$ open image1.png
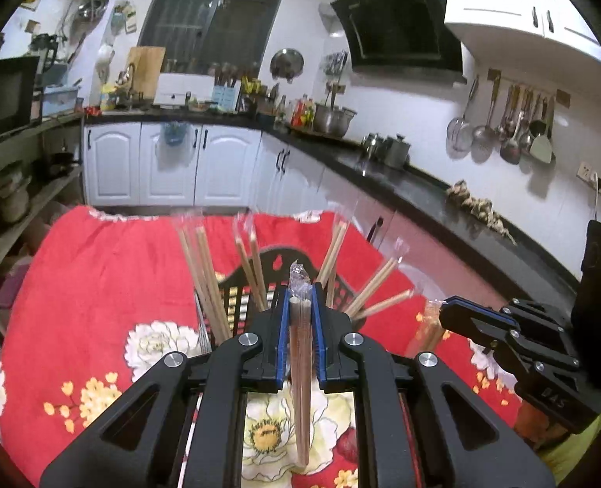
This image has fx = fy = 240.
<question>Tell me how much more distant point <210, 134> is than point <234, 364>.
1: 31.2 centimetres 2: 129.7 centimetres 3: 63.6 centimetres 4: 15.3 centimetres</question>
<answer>2</answer>
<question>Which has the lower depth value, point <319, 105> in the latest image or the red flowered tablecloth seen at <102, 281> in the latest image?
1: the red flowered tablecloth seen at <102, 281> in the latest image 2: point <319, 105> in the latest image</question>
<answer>1</answer>
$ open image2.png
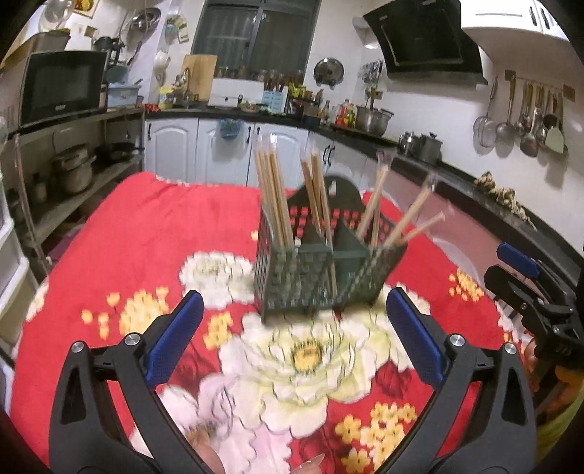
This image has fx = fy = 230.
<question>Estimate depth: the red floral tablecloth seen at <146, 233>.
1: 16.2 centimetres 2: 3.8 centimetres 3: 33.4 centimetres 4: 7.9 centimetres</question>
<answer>3</answer>
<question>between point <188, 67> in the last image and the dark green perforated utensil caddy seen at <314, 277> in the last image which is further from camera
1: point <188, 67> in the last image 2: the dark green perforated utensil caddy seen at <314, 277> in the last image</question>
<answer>1</answer>
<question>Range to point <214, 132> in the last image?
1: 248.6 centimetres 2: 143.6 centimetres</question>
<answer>2</answer>
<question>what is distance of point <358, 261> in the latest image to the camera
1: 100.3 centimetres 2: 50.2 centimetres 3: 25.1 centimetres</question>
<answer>3</answer>
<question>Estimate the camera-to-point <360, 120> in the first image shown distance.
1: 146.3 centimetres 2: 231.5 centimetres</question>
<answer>1</answer>
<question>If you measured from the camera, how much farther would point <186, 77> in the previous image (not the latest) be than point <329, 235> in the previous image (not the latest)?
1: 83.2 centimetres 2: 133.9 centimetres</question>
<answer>1</answer>
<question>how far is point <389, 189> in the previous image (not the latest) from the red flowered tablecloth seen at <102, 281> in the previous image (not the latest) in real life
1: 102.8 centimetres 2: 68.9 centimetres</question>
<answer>2</answer>
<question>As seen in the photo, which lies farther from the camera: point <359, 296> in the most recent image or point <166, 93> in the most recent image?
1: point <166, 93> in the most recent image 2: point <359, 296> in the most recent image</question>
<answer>1</answer>
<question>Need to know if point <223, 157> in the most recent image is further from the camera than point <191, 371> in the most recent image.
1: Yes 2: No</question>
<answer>1</answer>
